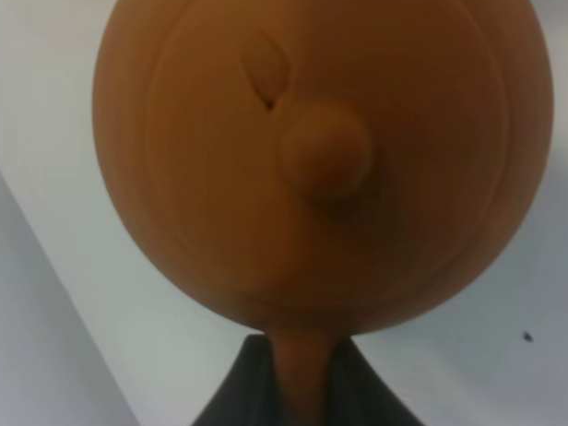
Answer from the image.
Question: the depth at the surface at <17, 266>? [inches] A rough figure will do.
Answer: 15 in

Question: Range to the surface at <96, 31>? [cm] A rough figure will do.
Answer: 23 cm

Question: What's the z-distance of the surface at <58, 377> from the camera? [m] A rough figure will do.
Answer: 0.39 m

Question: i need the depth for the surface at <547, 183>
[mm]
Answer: 151 mm

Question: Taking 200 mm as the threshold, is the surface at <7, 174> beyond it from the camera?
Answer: Yes

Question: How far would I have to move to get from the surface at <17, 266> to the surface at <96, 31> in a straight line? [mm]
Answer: 205 mm

